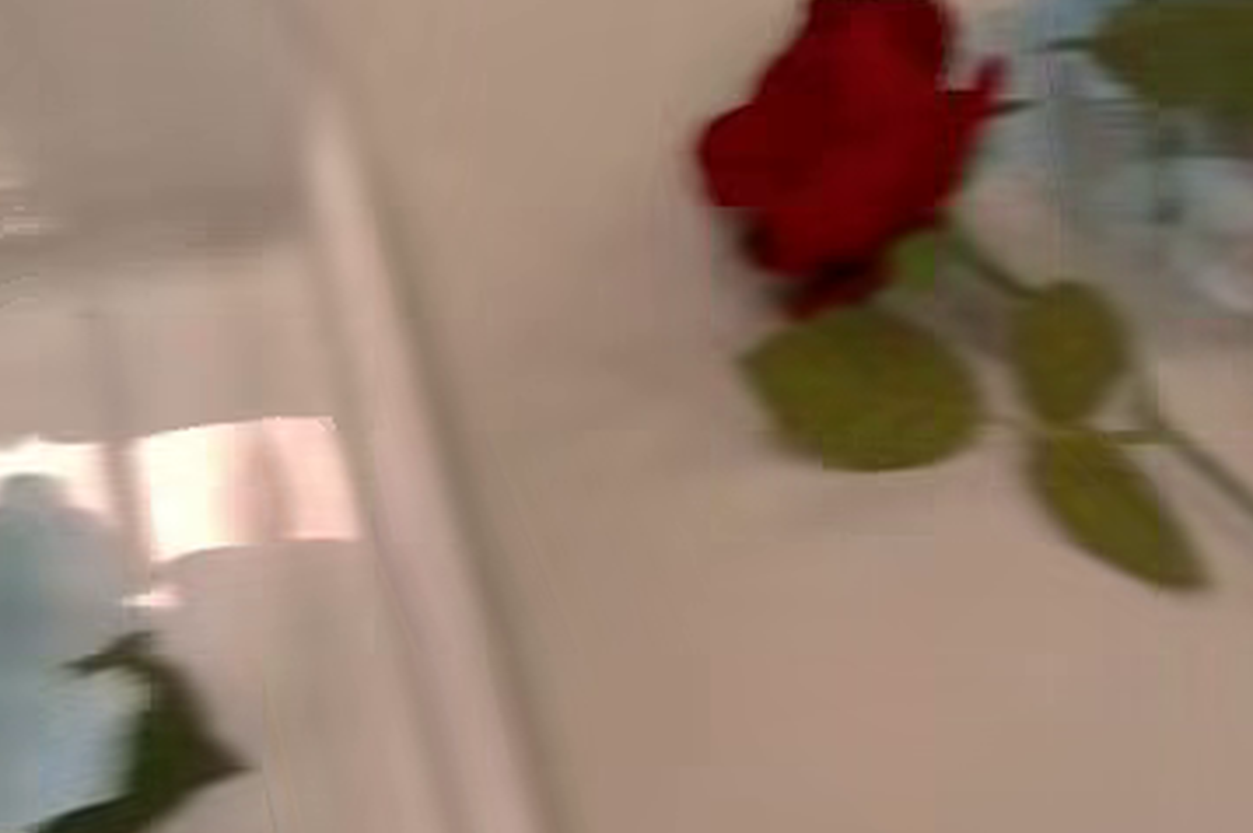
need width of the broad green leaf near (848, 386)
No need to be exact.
Roughly 2 in.
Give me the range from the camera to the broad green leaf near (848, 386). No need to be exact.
Approximately 14 in.
